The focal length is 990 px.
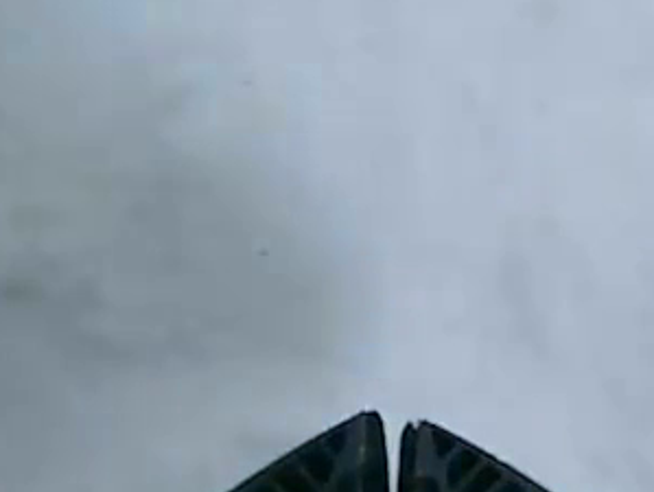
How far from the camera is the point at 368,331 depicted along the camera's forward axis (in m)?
0.17

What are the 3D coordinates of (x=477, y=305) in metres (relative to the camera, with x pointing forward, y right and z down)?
(0.169, 0.026, 0.010)

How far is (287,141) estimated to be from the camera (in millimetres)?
164

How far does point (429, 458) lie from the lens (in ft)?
0.39

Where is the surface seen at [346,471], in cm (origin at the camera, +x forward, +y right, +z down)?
(11.7, 0.2, 2.7)

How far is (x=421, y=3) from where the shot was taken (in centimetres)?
15.5

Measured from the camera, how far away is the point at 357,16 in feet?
0.52

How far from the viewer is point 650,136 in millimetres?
156

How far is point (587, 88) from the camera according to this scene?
15.6 centimetres

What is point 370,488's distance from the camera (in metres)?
0.12

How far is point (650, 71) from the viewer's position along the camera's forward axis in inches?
6.03
